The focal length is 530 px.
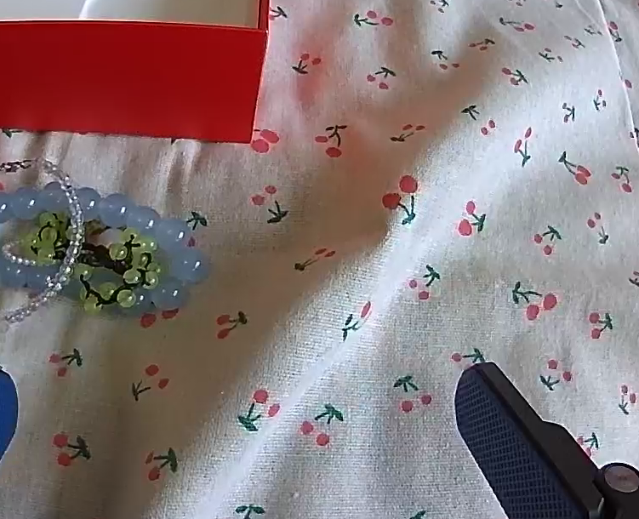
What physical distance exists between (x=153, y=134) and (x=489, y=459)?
152 millimetres

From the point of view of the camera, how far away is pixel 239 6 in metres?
0.165

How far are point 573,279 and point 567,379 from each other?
4.0 cm

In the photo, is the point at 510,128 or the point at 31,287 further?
the point at 510,128

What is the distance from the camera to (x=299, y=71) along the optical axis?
8.22 inches

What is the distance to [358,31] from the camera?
219 mm

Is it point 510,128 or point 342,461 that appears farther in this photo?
point 510,128

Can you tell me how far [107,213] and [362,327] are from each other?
92mm

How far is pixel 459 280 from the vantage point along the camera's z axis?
18.4cm

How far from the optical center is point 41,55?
139 mm

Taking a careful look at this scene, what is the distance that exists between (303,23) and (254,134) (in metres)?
0.068

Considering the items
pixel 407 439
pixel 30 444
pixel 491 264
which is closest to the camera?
pixel 30 444

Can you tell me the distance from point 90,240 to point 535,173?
0.585ft

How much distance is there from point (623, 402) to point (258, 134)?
177mm

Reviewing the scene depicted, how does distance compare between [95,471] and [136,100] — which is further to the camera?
[136,100]

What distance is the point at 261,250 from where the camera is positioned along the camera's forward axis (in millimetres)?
174

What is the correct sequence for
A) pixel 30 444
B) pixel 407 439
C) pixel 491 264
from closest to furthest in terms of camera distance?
pixel 30 444, pixel 407 439, pixel 491 264

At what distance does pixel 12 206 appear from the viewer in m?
0.158

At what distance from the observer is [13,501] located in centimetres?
12.7

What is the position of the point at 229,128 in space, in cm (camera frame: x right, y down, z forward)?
(-3.1, -4.6, 17.9)

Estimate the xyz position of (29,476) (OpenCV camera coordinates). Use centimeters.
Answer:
(-8.5, 6.8, 13.1)

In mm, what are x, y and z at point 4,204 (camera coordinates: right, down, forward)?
(-109, -18, 158)

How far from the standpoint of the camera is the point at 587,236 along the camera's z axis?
0.200m
